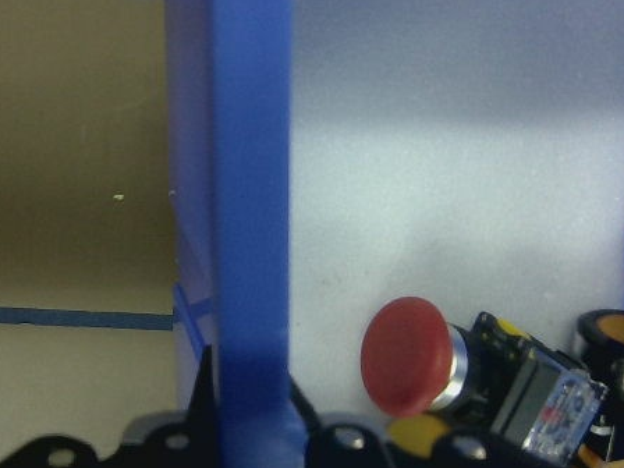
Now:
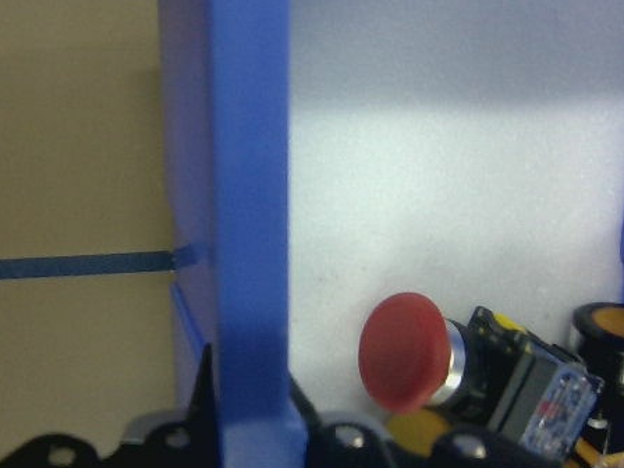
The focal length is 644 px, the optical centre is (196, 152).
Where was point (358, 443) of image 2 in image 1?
on the gripper
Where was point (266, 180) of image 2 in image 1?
moved
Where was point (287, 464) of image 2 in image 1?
moved
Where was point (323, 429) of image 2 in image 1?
on the gripper
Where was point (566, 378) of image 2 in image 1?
moved
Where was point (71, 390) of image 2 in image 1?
out of view
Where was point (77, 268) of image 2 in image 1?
out of view
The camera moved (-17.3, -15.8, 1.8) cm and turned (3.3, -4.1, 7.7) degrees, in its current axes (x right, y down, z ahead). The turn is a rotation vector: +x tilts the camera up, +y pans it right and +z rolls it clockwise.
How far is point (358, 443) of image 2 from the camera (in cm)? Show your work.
Match in image 1: it moves with the camera, so can't triangulate
Estimated depth ~ 11.3 cm
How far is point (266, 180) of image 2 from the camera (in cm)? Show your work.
Match in image 1: it moved, so can't triangulate
Estimated depth ~ 10.3 cm
